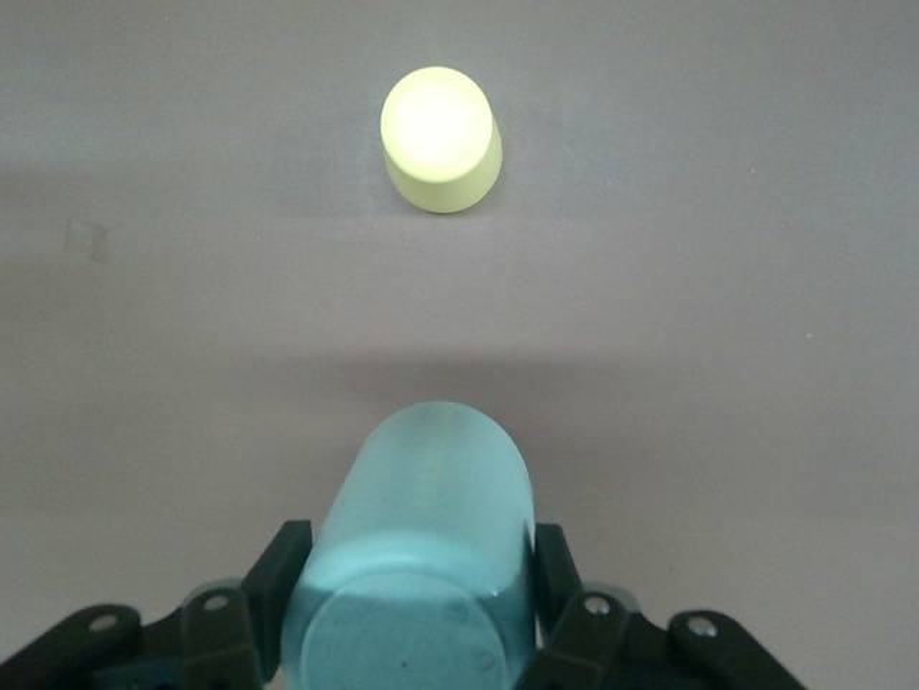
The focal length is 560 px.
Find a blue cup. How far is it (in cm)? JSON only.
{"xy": [412, 597], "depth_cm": 11.3}
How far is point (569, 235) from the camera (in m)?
0.365
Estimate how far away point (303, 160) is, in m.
0.359
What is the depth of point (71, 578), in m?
0.409
